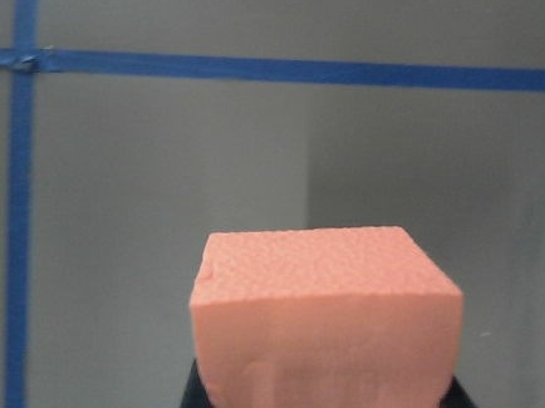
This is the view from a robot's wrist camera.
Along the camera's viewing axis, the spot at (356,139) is 25.3 centimetres out.
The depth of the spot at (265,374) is 13.5 centimetres.
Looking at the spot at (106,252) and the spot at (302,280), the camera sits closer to the spot at (302,280).
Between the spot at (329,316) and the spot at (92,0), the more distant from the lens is the spot at (92,0).
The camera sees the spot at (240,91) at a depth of 25.1 centimetres.
